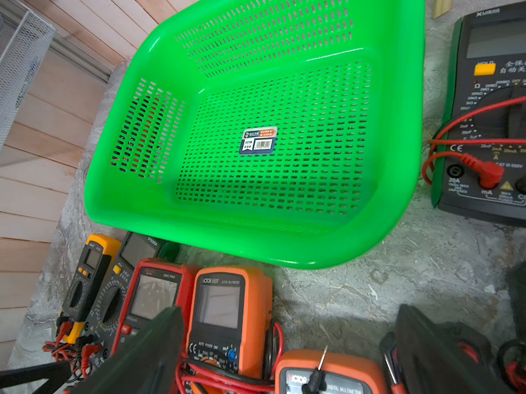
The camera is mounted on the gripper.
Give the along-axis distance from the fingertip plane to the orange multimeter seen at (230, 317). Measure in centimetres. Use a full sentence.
Along where the gripper points, the separation between its tips and the orange multimeter seen at (230, 317) is 7.4 centimetres.
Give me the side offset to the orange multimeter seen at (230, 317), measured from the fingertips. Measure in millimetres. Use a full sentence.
In the left-right direction, the orange multimeter seen at (230, 317) is displaced from the claw by 54 millimetres to the left.
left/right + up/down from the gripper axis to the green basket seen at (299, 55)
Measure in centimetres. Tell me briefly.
Move 0.7 centimetres to the right and 9.2 centimetres up.
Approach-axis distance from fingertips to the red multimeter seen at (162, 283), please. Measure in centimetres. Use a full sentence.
The approach-axis offset between the TCP and the red multimeter seen at (162, 283) is 11.7 centimetres.
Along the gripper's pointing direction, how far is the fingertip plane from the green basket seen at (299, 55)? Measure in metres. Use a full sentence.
To be level with the green basket seen at (299, 55), the gripper must still advance 0.284 metres.
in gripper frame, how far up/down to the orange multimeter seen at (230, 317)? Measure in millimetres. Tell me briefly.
Move 100 millimetres down.
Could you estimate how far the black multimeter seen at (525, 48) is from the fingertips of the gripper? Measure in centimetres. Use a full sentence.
The black multimeter seen at (525, 48) is located 24.3 centimetres from the end effector's fingertips.
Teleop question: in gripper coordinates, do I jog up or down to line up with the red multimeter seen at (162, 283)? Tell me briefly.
The gripper should go down.
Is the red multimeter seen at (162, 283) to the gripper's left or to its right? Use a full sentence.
Compared with the jaws, the red multimeter seen at (162, 283) is off to the left.
